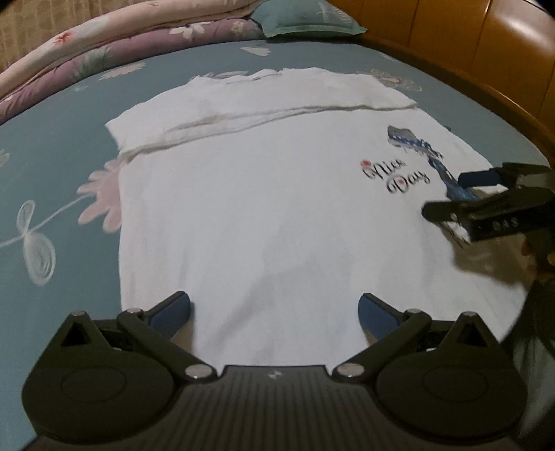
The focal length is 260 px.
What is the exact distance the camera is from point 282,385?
52 mm

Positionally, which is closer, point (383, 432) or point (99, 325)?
point (383, 432)

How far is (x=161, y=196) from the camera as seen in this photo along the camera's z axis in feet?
0.625

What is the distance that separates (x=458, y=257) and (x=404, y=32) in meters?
0.869

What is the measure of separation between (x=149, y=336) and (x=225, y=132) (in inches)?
9.11

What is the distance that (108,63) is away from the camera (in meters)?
0.539

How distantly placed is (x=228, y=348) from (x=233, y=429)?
8.9 cm

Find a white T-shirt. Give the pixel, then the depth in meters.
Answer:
(271,194), 0.197 meters

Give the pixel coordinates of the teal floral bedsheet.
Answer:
[52, 146]

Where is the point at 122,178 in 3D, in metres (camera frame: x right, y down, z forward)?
(-0.140, -0.051, 0.203)

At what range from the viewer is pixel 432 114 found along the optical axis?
35.0 centimetres

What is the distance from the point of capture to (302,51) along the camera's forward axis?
0.567 meters

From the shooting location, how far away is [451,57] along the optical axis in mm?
497

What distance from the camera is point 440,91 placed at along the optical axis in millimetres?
472

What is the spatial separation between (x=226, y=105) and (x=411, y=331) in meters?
0.316

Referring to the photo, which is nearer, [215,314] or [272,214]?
[215,314]

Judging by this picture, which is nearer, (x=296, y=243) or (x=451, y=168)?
(x=296, y=243)

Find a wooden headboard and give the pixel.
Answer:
(486,52)

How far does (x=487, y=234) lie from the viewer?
126 mm

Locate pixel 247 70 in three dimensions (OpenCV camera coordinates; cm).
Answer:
(-5.2, -30.9, 41.9)
